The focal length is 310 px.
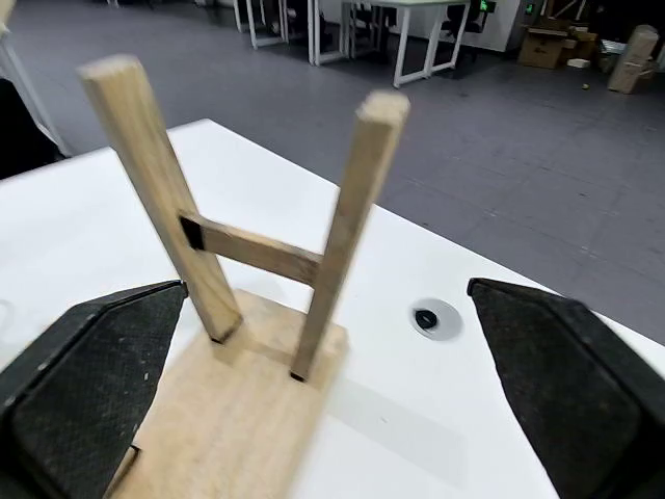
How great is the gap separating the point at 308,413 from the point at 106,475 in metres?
0.208

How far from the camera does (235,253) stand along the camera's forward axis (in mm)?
200

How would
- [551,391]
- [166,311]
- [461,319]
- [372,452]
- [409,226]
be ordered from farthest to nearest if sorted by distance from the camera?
[409,226], [461,319], [372,452], [166,311], [551,391]

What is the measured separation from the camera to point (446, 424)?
276mm

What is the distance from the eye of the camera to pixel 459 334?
0.345 meters

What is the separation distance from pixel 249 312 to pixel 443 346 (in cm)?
20.6

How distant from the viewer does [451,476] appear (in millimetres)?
248

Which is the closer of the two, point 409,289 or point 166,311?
point 166,311

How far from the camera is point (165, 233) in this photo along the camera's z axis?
199 millimetres

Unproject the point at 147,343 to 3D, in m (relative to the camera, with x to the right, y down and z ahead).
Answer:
(-0.046, 0.019, 0.079)

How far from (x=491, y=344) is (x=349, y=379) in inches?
9.21

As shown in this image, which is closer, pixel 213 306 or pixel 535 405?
pixel 535 405

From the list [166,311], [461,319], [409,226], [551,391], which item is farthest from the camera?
[409,226]

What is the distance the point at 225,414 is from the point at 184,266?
124 millimetres

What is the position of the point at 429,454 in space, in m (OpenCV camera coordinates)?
(0.082, 0.152, 0.259)

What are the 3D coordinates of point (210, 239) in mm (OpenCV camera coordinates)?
(-76, -19, 202)

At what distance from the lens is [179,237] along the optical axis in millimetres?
205

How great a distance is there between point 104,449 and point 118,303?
3.0 cm

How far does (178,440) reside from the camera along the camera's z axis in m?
0.239

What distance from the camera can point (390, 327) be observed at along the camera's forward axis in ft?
1.148

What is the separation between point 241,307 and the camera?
33.0cm

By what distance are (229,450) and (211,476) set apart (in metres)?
0.019
